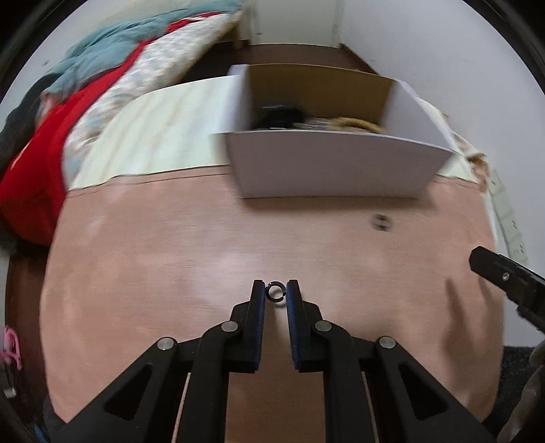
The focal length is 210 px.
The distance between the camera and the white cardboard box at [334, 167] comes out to 0.134 metres.
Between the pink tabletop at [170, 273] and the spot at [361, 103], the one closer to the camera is the pink tabletop at [170, 273].
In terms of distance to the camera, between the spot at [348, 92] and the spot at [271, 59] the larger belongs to the spot at [271, 59].
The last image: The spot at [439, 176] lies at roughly 0.184 metres from the camera.
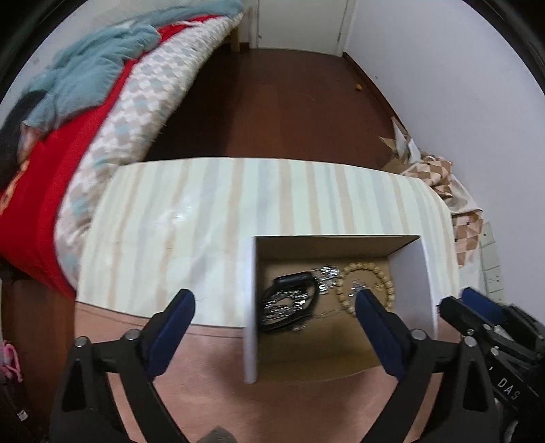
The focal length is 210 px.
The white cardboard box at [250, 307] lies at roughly 0.144 metres from the camera.
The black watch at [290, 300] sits 0.203 metres from the camera.
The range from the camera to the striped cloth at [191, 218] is 0.242 metres.
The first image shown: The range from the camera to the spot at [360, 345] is 0.067 metres.
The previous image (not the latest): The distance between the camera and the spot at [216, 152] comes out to 0.192 metres.
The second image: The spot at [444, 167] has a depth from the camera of 0.504 metres.
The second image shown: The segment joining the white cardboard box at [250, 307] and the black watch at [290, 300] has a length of 0.069 metres.
